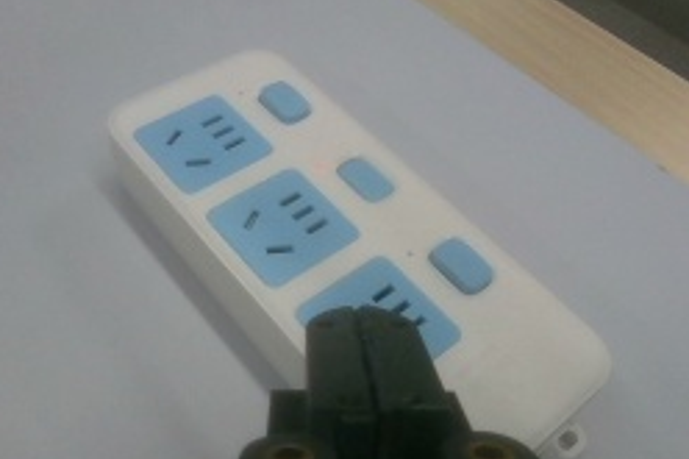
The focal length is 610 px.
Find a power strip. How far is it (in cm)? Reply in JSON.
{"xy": [270, 221], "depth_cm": 18.4}
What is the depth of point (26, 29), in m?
0.262
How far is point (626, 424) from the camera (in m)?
0.194
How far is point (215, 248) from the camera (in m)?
0.177
